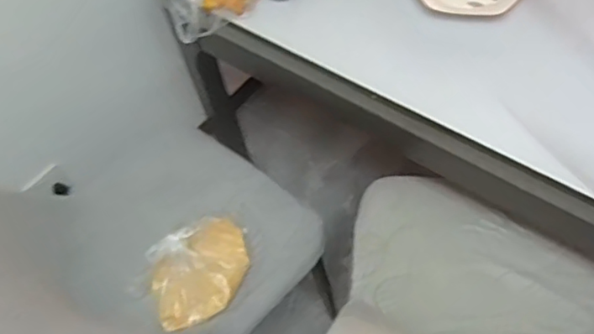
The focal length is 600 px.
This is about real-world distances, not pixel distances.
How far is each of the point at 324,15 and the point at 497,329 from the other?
57.0 cm

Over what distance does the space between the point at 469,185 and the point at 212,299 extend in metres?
0.457

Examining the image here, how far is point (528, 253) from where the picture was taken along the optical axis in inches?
39.16

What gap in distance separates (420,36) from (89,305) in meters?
0.700

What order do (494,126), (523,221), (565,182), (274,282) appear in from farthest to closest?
(274,282), (523,221), (494,126), (565,182)

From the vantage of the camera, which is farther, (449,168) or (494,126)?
(449,168)

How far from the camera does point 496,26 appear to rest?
0.887m

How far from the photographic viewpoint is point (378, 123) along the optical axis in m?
0.990

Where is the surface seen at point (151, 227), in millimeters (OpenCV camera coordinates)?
(-268, 110, 1172)

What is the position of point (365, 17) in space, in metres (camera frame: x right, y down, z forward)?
(0.111, -0.246, 0.958)

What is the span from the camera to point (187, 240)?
1.022 metres

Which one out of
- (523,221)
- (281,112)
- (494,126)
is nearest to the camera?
(494,126)

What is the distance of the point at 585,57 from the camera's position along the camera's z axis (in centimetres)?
85.1

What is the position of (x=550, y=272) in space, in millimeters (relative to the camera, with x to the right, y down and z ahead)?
(426, 179, 973)

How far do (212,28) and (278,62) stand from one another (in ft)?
0.395

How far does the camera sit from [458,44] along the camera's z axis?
89.3cm

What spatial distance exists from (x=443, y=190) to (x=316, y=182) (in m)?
0.634

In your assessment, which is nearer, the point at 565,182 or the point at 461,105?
the point at 565,182

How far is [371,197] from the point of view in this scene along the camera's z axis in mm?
1094

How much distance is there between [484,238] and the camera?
1.025 meters

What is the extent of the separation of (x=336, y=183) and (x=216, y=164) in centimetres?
52.5

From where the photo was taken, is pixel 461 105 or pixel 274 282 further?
pixel 274 282

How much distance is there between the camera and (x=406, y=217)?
107.6cm
